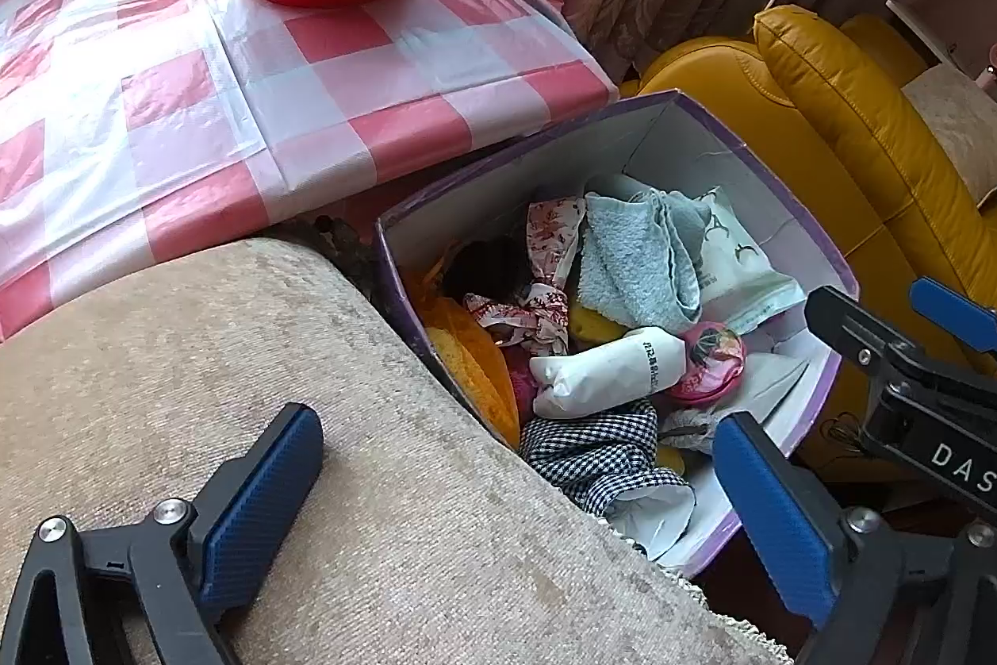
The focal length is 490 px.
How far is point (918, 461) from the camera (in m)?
0.09
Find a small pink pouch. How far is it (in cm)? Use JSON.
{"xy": [716, 350], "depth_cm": 31.0}
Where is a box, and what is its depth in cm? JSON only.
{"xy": [654, 139], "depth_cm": 42.1}
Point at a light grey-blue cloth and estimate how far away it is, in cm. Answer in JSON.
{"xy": [642, 239], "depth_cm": 30.4}
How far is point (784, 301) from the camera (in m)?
0.33
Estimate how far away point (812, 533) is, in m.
0.06
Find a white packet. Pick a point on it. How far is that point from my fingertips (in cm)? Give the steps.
Where the fingertips would meet: at (515, 402), depth ≈ 13.1 cm
White packet: at (646, 361), depth ≈ 26.6 cm
Forward = object depth − fingertip depth = 26.6 − 13.1 = 13.5 cm
Right of the fingertips ≈ 7.3 cm
Down from the fingertips ≈ 1.4 cm
Total distance = √(forward² + right² + down²) = √(13.5² + 7.3² + 1.4²) = 15.4 cm
